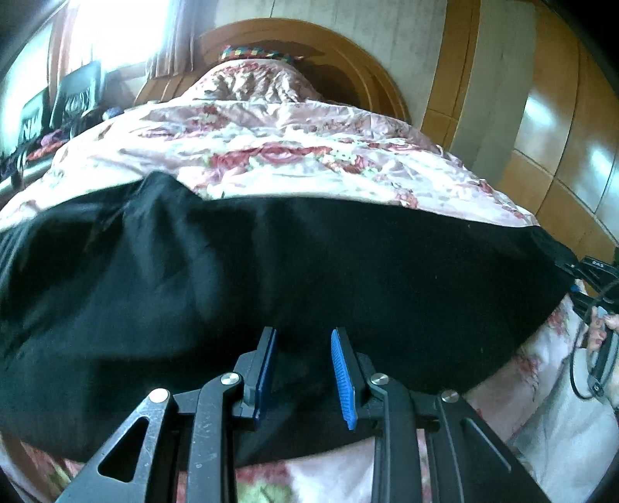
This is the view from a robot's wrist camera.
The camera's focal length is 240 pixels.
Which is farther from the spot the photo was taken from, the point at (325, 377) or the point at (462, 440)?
point at (325, 377)
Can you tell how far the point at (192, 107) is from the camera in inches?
18.6
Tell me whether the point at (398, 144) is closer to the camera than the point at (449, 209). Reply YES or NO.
NO.
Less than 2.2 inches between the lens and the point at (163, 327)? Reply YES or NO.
NO.
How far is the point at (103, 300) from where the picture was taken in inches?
4.7
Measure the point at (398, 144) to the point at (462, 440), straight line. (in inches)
26.4
